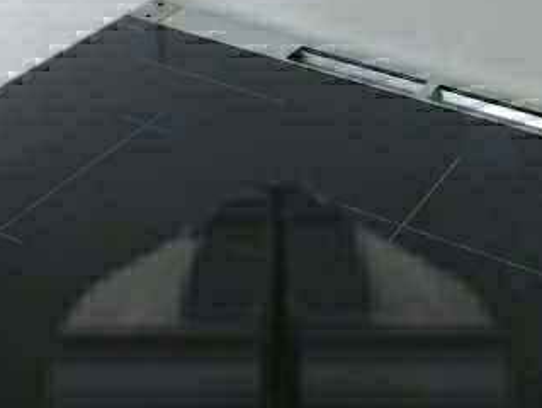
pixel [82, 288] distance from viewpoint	72.4 cm
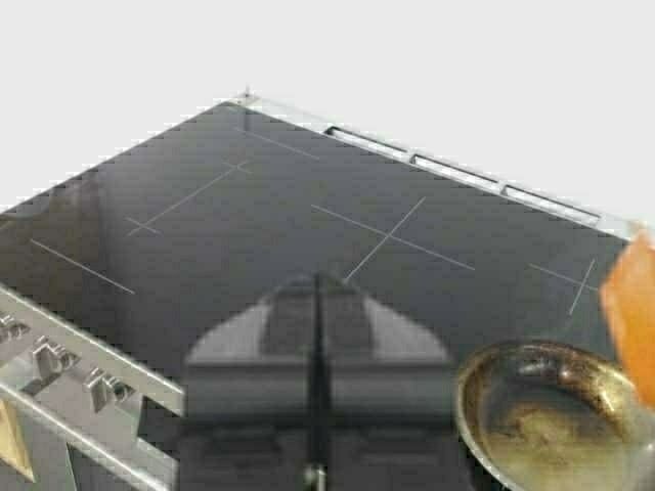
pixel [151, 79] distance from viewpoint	110.5 cm
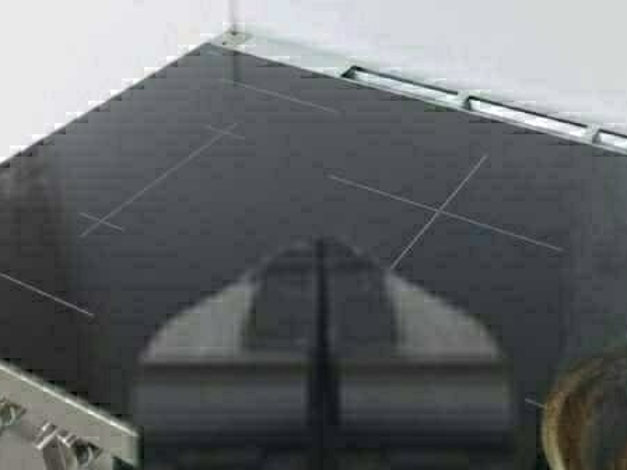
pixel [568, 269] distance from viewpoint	71.2 cm
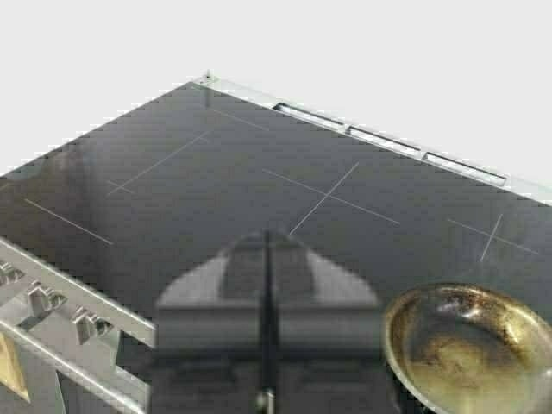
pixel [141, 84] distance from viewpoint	102.9 cm
